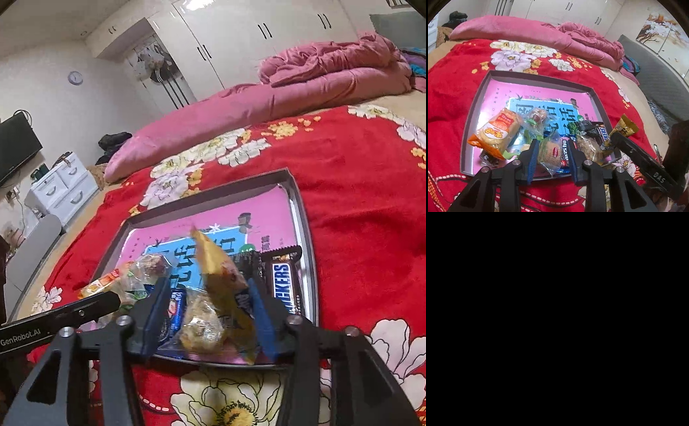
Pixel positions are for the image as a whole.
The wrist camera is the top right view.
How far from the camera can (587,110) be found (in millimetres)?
288

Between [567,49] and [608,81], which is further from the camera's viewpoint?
[567,49]

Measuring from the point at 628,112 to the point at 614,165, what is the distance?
26.6 centimetres

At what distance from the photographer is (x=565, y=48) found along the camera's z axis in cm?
57.6

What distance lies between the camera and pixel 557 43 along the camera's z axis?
54.1 cm

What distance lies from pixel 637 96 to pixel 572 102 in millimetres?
774

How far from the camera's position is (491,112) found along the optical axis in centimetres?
17.7

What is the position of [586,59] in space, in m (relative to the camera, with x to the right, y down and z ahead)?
(0.200, -0.326, 0.687)

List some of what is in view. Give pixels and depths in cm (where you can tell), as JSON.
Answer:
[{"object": "grey-rimmed tray", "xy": [474, 103], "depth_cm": 14.9}, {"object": "pink duvet", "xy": [538, 36], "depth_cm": 48.7}, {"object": "orange cake packet", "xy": [497, 132], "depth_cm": 11.8}, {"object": "clear-wrapped round cake", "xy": [550, 152]}, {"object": "red flowered blanket", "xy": [443, 100]}]

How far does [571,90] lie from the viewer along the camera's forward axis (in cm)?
31.3

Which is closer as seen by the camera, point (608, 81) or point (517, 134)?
point (517, 134)

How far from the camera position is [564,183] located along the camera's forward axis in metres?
0.147

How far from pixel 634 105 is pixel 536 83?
0.587 m

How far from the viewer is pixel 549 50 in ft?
1.472

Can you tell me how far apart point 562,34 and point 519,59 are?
0.447m

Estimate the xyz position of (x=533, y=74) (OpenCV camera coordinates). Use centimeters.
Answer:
(-6.3, -8.0, 25.7)

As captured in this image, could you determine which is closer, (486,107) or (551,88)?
(486,107)

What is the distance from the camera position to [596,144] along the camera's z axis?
18.7 centimetres
